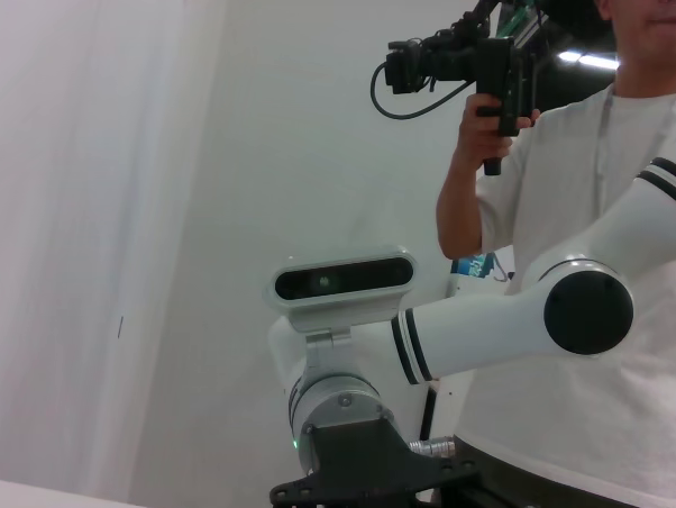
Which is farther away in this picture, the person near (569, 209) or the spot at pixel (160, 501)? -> The spot at pixel (160, 501)
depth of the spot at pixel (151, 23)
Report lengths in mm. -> 1092 mm
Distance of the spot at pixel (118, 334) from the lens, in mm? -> 1253 mm
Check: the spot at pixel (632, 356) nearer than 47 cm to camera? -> No
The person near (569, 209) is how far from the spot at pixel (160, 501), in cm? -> 116.4 cm
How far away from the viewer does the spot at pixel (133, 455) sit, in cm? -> 154.6 cm
